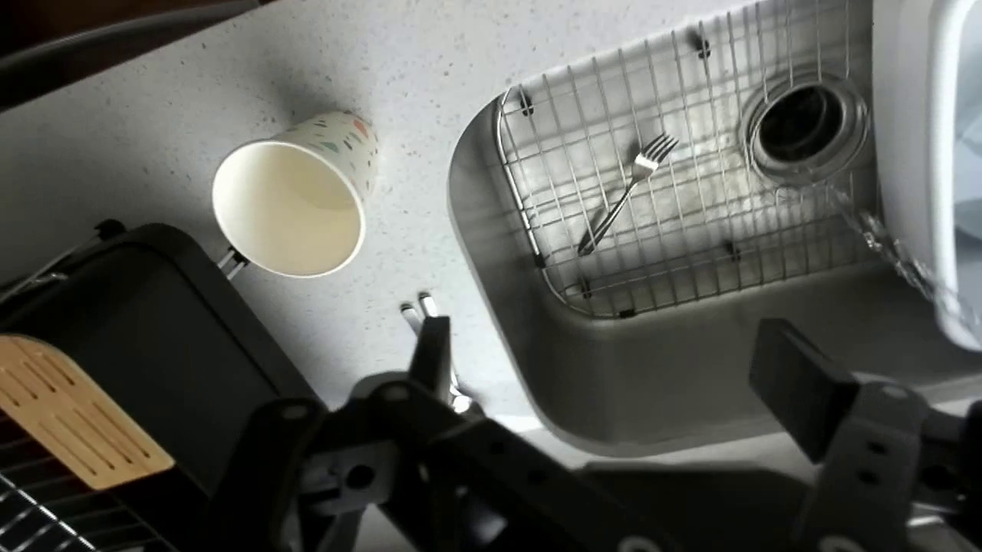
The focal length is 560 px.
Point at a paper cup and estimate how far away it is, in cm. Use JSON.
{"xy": [294, 181], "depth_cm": 39.7}
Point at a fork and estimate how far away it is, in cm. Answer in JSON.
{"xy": [653, 154], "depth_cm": 62.1}
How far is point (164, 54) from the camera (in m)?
0.391
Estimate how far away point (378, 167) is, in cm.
40.6
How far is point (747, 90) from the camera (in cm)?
60.4
